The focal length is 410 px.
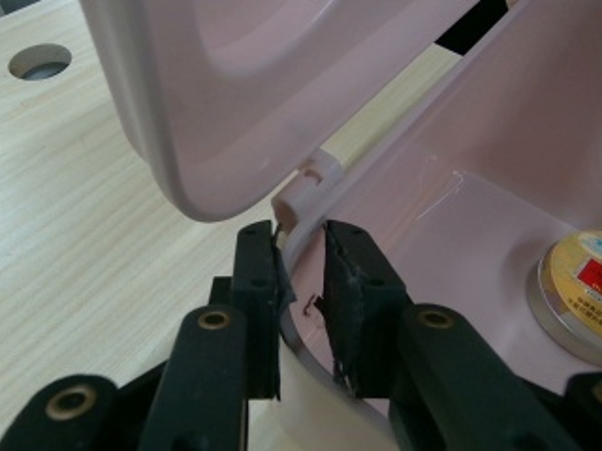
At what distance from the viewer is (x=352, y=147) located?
291mm

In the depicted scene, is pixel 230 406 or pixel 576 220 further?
pixel 576 220

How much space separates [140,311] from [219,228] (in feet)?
0.216

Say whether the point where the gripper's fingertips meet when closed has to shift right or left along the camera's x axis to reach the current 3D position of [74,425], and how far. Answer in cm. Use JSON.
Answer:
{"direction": "left", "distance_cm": 2.9}

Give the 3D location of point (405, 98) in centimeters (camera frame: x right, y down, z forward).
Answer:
(8.0, -9.9, 32.5)

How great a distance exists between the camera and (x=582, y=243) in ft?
0.718

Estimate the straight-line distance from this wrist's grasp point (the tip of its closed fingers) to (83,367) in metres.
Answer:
0.146

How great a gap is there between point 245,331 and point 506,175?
9.23 inches

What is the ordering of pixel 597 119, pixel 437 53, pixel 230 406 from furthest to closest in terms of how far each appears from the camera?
pixel 437 53, pixel 597 119, pixel 230 406

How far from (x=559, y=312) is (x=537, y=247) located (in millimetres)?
44

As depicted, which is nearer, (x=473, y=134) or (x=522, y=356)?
(x=522, y=356)

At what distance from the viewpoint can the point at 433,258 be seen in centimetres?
23.1

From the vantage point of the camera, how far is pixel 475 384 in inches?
2.12

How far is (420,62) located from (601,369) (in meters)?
0.255

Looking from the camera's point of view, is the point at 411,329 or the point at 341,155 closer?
the point at 411,329

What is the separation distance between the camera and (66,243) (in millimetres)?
228

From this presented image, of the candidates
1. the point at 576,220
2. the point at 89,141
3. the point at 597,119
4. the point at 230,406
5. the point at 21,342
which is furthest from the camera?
the point at 89,141

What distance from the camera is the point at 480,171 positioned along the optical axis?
25.9cm

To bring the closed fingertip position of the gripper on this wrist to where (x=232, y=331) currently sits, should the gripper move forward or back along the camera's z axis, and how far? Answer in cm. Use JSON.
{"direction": "back", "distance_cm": 4.9}

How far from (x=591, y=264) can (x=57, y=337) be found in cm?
27.1

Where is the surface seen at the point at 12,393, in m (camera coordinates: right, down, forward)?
(-0.137, 0.080, 0.182)

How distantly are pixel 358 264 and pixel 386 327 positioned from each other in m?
0.013

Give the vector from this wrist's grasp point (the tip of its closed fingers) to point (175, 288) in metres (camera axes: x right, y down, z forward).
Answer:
(-0.069, 0.027, 0.106)

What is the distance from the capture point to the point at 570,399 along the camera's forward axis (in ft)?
0.196

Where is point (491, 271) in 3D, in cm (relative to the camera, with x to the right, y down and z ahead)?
(10.2, 2.5, 22.8)

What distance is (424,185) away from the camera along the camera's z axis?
24.6 centimetres

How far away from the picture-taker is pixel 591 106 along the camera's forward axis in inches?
8.44
